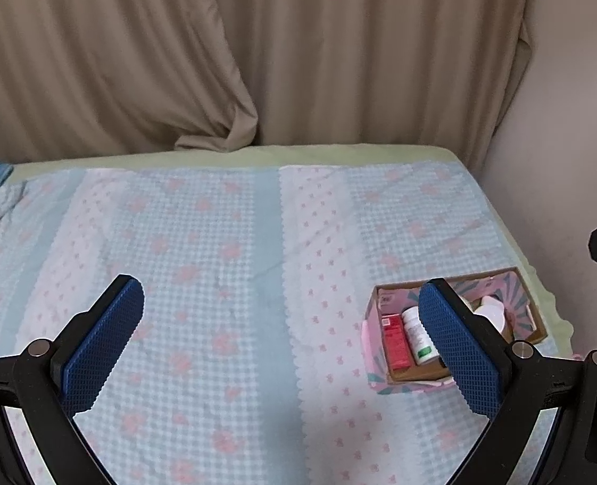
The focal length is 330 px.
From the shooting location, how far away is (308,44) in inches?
31.41

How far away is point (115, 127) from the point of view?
928 mm

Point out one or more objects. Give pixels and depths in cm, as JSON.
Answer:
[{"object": "bed", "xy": [202, 286], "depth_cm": 61.5}]

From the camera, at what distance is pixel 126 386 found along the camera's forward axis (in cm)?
46.6

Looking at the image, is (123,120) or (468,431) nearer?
(468,431)

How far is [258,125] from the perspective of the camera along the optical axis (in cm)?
95.8

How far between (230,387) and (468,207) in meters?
0.694

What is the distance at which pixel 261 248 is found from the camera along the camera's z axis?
0.684 meters

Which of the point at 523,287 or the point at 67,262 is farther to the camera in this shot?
the point at 67,262

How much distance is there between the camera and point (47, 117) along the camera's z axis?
33.55 inches

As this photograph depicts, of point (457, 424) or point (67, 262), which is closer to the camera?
point (457, 424)

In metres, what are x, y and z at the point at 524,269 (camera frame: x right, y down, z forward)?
(0.540, 0.089, 0.648)

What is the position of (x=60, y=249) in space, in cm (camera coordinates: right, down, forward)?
(-55.9, 4.0, 62.8)

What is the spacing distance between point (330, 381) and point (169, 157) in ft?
2.377

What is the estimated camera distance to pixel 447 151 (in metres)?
0.963

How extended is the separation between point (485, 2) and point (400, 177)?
611mm

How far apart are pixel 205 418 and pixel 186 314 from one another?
20.1cm

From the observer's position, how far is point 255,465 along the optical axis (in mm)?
410
